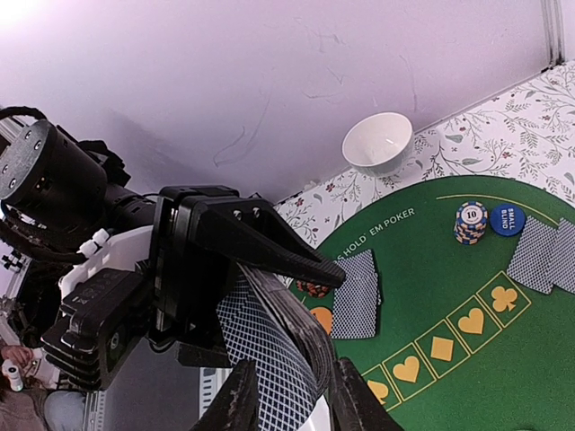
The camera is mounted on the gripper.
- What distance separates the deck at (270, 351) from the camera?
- 12.1 centimetres
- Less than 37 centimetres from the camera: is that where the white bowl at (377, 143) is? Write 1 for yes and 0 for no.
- 0
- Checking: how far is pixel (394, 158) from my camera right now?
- 40.9 centimetres
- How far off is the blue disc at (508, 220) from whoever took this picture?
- 31.7 centimetres
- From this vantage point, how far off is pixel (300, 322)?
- 10.6 centimetres
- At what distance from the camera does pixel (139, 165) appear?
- 57.2 centimetres
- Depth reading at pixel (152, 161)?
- 56.8 centimetres
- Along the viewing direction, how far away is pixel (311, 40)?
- 43.0 centimetres
